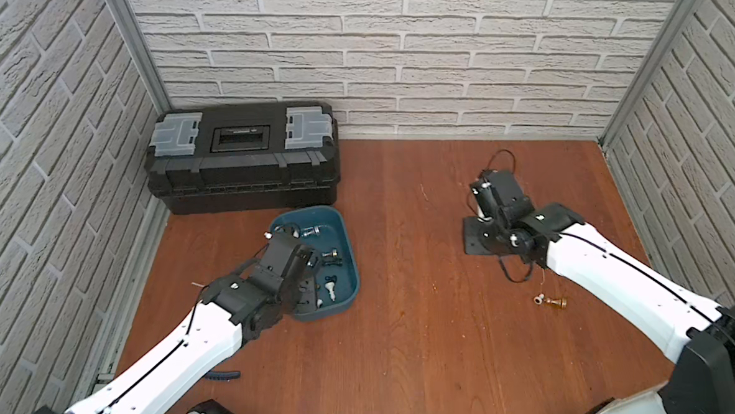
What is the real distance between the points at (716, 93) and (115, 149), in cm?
123.4
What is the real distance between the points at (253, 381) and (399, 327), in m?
0.295
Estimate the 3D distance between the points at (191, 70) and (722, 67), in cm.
114.4
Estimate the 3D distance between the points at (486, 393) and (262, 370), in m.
0.420
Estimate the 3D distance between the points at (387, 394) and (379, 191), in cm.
47.1
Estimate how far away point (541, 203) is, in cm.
109.7
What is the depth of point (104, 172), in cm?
93.1
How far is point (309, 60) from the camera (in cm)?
108.9
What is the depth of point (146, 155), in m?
0.957
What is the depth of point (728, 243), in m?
0.847
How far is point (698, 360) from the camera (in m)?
0.419
